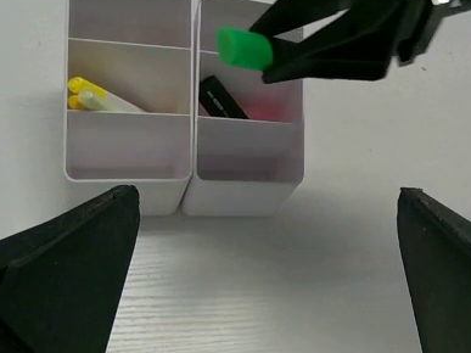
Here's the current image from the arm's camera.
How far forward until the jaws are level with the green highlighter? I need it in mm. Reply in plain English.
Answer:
Along where the gripper points, the separation between its tips and the green highlighter is 145 mm.
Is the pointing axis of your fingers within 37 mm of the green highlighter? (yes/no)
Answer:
no
